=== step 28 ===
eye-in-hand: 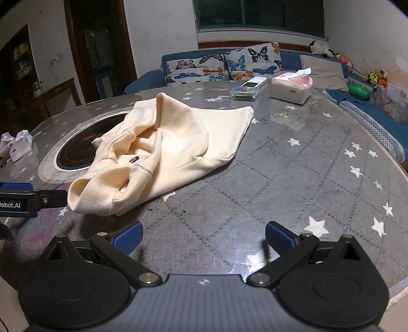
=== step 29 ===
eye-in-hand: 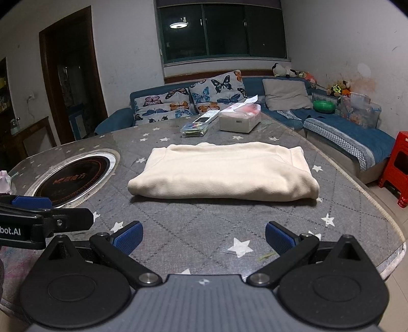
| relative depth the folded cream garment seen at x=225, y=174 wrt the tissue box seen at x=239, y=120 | -19.8 cm |
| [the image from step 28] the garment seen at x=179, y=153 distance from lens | 24.1 cm |
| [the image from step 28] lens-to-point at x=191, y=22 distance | 162.1 cm |
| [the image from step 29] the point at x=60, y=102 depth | 200.2 cm |
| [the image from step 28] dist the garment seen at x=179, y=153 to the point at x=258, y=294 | 20.9 cm |
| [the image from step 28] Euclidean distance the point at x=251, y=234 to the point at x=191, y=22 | 231.6 cm |
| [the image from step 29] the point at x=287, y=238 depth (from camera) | 10.0 cm |
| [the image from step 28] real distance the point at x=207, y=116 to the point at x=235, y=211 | 22.6 cm |
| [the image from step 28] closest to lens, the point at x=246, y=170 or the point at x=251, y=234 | the point at x=251, y=234 |
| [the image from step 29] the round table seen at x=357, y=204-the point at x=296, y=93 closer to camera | the round table seen at x=357, y=204 |
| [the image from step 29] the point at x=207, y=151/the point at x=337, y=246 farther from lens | the point at x=207, y=151 |
